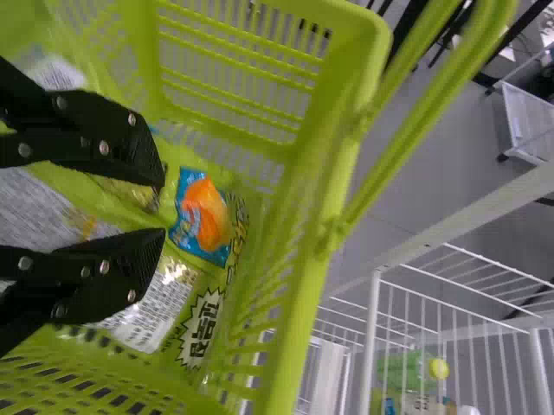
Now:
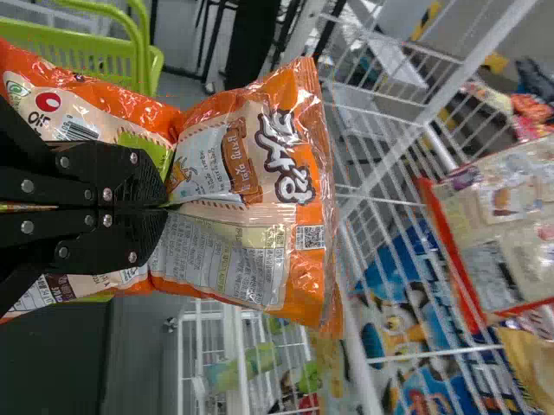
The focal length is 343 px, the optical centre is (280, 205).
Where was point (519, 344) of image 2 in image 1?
out of view
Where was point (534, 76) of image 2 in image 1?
out of view
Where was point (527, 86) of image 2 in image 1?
out of view
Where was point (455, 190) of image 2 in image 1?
out of view
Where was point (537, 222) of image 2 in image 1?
out of view
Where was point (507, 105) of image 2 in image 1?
out of view
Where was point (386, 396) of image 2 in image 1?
out of view
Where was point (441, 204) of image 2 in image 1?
out of view
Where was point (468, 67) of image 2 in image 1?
out of view
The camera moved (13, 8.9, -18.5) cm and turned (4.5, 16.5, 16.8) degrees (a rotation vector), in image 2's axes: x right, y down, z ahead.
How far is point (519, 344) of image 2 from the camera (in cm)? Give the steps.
Same point in image 1: out of view, so can't triangulate
Depth ≈ 29.8 cm
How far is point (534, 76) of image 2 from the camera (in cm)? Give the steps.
Same point in image 1: out of view, so can't triangulate
Depth ≈ 137.0 cm
